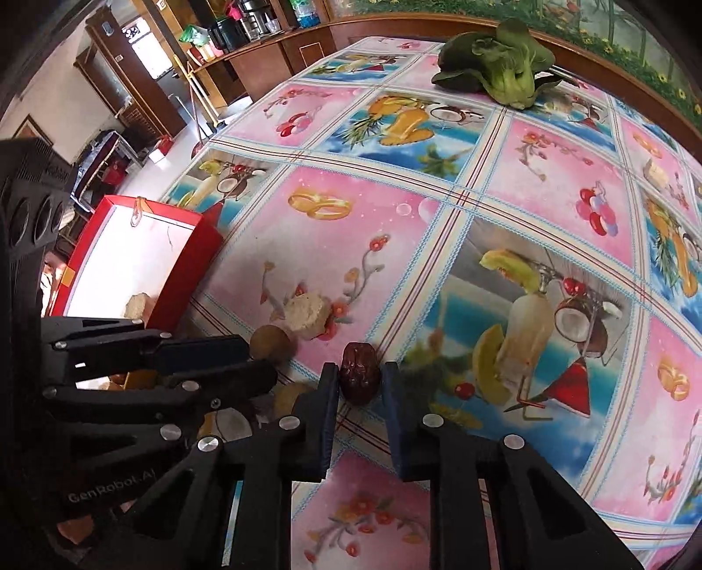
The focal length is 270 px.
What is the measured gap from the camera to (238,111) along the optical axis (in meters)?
1.25

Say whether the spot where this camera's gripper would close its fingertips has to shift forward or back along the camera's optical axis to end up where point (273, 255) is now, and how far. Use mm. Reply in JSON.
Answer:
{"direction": "forward", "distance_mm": 41}

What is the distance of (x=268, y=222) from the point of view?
18.3 cm

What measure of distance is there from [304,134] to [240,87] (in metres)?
2.01

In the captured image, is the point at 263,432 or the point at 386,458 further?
the point at 386,458

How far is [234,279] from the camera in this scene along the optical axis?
171mm

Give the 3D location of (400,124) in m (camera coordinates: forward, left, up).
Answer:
(0.199, -0.037, 0.157)

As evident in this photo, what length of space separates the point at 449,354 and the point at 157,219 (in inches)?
11.27

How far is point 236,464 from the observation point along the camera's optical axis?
0.06 meters

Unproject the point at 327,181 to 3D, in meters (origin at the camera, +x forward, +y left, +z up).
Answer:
(0.186, 0.023, 0.089)

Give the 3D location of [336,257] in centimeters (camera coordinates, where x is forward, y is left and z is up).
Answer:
(15.8, 1.3, 2.6)

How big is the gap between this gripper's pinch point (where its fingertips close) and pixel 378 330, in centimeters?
2.5

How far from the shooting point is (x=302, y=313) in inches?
5.29

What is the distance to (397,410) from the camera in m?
0.09

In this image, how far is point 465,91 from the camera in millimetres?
210

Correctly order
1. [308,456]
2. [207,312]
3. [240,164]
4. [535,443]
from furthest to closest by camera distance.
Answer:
[240,164], [207,312], [535,443], [308,456]

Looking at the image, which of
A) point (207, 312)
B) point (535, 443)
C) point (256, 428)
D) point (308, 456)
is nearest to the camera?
point (308, 456)

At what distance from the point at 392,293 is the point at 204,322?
127mm

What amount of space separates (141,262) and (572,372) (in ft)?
1.11

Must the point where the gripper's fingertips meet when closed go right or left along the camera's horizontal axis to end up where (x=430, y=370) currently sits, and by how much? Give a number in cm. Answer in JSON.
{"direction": "right", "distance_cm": 3.3}

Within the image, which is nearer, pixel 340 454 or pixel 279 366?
pixel 340 454

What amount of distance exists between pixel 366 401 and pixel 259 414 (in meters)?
0.06

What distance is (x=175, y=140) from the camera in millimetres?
2239

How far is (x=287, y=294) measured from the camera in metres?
0.16

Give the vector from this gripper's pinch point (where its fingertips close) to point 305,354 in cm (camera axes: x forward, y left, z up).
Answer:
(1.1, 2.9, 0.8)

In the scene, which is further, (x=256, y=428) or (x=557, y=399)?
(x=256, y=428)

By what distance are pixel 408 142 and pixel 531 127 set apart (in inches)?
5.01
